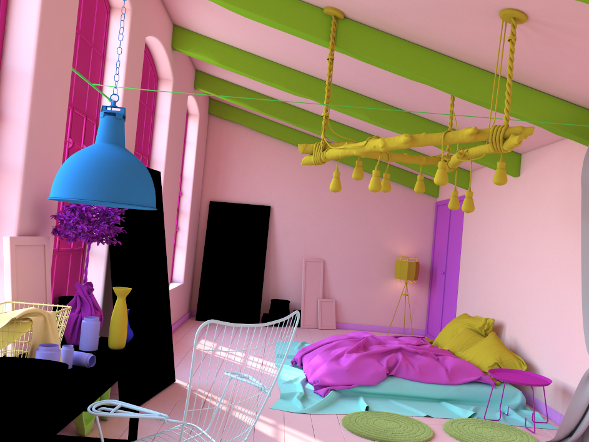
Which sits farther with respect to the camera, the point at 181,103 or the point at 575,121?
the point at 181,103

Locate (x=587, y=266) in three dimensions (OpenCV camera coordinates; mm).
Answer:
(2509, 388, 4702)

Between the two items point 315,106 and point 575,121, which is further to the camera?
point 315,106

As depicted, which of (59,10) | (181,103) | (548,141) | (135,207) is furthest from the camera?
(181,103)

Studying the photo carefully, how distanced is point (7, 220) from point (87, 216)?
0.45 m

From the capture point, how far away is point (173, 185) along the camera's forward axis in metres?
7.81

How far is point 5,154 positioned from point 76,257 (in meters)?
1.76

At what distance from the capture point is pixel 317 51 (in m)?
6.00

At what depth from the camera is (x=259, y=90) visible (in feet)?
28.0

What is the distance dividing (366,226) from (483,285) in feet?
10.3

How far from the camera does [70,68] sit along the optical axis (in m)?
3.84

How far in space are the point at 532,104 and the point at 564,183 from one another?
4.30ft

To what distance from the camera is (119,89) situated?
5112 mm

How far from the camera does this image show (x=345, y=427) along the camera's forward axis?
4.81 m

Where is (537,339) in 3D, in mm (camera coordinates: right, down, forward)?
(2693, 1312, 6092)

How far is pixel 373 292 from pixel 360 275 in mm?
407

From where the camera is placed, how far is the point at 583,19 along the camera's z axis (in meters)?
3.63

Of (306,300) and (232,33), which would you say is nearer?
(232,33)

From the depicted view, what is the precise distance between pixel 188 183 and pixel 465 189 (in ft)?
15.1

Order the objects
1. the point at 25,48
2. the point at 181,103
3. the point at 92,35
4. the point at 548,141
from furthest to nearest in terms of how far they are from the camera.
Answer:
the point at 181,103 > the point at 548,141 > the point at 92,35 > the point at 25,48

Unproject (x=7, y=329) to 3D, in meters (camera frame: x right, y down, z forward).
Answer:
(-1.38, 0.52, 2.68)

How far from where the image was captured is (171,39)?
22.4 feet

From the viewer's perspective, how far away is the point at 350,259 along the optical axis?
10.5 meters
